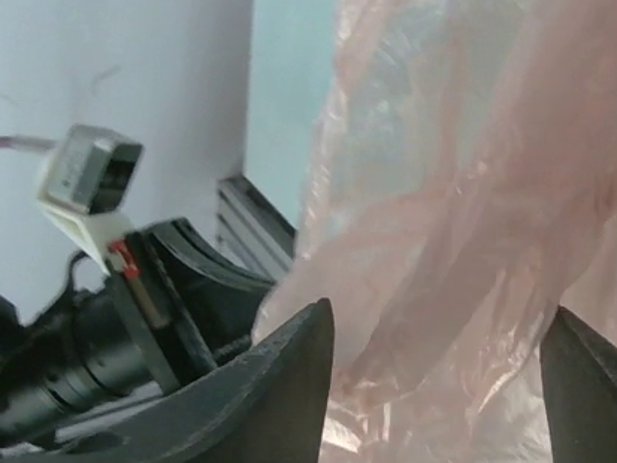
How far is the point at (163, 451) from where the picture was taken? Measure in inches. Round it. 3 inches
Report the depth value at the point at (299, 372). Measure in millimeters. 118 millimeters
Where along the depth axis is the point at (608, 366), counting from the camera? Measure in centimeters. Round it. 10 centimeters
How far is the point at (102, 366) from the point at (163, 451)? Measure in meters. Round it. 0.30 meters
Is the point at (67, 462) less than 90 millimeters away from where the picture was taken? Yes
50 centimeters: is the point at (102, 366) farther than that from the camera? No
